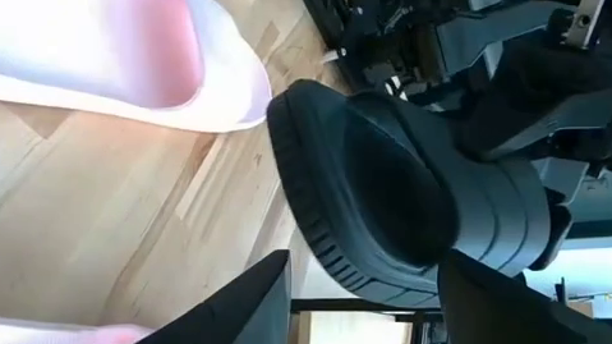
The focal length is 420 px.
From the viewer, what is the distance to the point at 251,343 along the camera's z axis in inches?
2.72

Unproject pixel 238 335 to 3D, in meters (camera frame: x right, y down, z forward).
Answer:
(-0.010, 0.025, 0.063)

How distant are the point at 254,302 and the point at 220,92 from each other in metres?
0.234

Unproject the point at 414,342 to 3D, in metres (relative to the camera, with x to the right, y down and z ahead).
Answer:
(0.182, 0.285, 0.667)

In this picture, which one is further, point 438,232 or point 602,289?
point 602,289

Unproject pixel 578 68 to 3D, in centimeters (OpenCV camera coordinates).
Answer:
(12.7, -4.8, 18.7)

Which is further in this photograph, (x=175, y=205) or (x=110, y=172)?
(x=175, y=205)

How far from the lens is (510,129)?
0.581ft

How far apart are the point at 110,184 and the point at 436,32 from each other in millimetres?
410

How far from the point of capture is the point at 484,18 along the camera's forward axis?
49.0 centimetres

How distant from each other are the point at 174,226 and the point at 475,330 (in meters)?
0.269

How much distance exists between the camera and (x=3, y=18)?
218mm

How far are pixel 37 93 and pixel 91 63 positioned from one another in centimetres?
4.0

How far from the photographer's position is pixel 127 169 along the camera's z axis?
0.289m

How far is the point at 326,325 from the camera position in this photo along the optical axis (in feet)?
1.241

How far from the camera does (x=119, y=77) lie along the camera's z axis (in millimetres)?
265

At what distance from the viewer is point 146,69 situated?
278 millimetres

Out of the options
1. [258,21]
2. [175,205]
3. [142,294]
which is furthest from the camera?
[258,21]

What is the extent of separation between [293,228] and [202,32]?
228 mm

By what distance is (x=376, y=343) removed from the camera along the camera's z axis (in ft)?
1.497

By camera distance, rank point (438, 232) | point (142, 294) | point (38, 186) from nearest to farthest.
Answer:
1. point (438, 232)
2. point (38, 186)
3. point (142, 294)

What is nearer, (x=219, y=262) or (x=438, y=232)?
(x=438, y=232)

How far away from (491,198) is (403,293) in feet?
0.186
